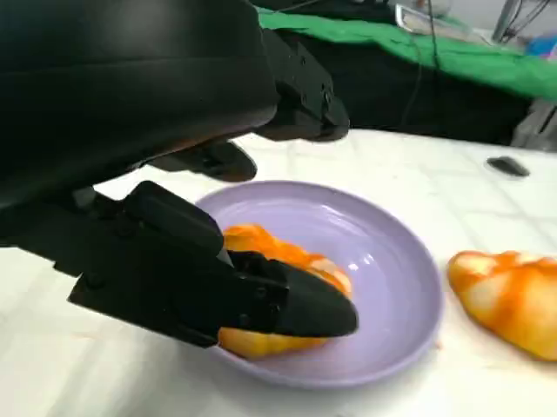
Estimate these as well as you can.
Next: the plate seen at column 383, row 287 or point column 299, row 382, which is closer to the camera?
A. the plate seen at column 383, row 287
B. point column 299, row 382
B.

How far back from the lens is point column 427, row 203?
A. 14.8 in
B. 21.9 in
A.

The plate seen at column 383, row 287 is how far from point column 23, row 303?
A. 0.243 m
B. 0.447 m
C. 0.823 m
A.

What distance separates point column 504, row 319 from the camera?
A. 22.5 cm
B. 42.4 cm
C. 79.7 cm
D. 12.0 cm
A.

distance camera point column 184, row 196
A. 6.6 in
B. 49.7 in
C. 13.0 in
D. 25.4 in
C.

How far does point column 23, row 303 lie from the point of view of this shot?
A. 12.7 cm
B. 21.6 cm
B.

